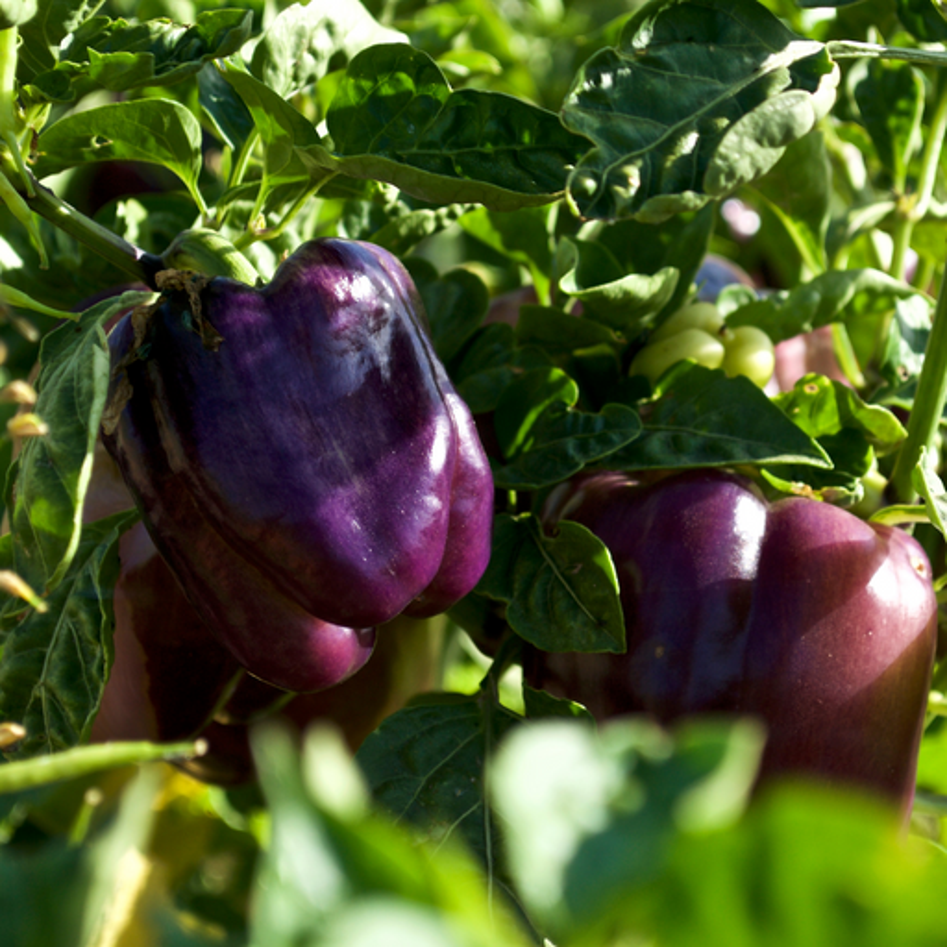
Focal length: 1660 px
Could you estimate how far the unripe green pepper at (705,346) is from the camera? No need to be exact. About 0.52 m
Could you estimate how far the green leaf at (63,444) is from the camera? No need to be exact. About 0.38 m
Could you estimate how far the large purple pepper at (300,459) is from the camera? No need to be exact. About 0.40 m
Could you estimate how far the spot at (478,380) is from the camera? No need to be exact. About 0.51 m
Could you estimate how far the spot at (796,609) is from the camera? No need to be exact. About 0.45 m
Could you estimate how far the spot at (631,681) is from the camera? No need to be exact. About 0.45 m
